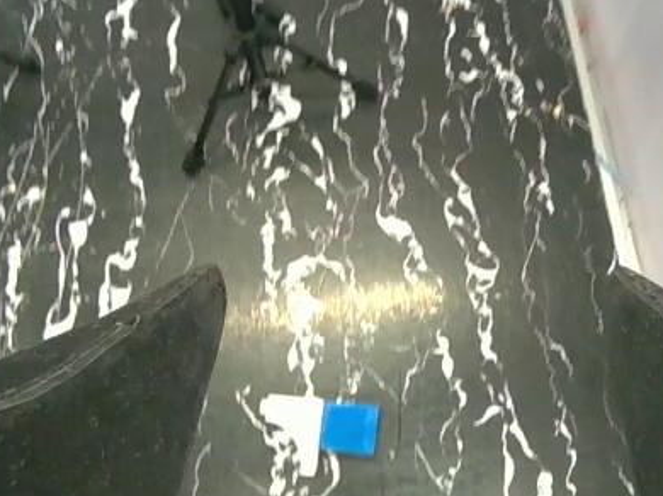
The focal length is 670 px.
The blue block seen at (351,427): how wide?
=> My estimate is 1.6 inches.
Could you estimate how far the blue block seen at (351,427) is from the camera?
=> The blue block seen at (351,427) sits about 18.0 inches away.
